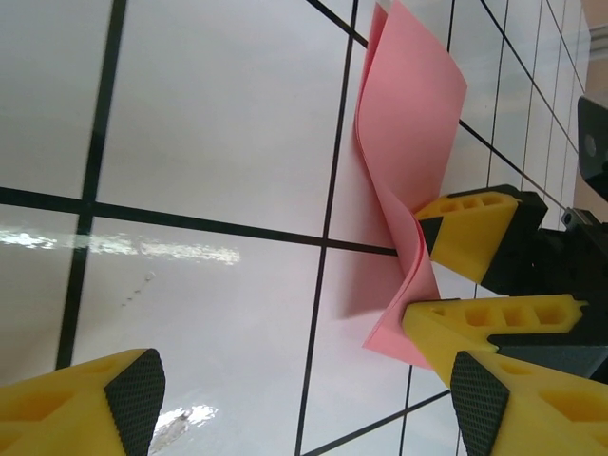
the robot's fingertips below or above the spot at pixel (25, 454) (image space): above
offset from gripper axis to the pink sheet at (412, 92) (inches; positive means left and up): (-2.4, 1.9)
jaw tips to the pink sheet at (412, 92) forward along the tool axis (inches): 6.4
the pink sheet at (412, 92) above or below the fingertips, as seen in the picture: above
